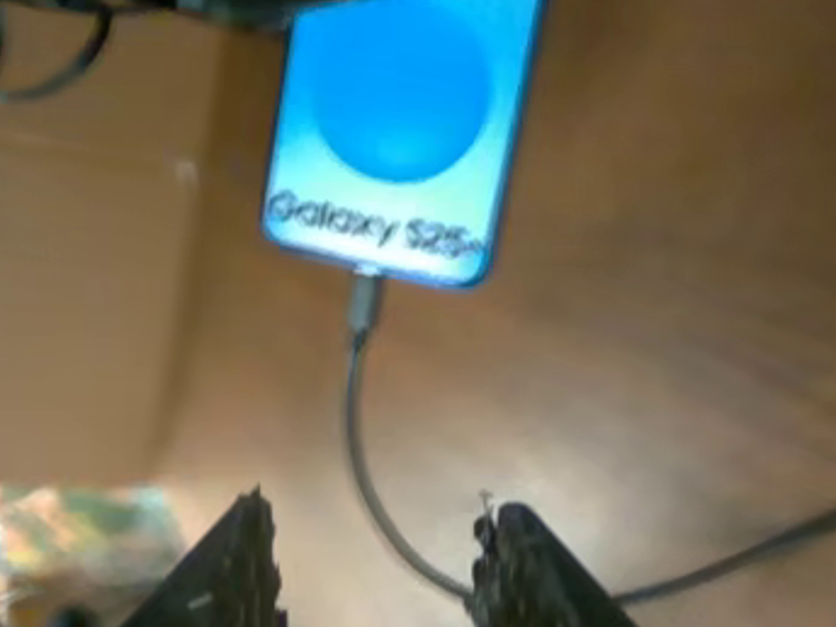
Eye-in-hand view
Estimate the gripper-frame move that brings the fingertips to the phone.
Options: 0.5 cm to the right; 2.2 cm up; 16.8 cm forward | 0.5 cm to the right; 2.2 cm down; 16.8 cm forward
0.5 cm to the right; 2.2 cm up; 16.8 cm forward

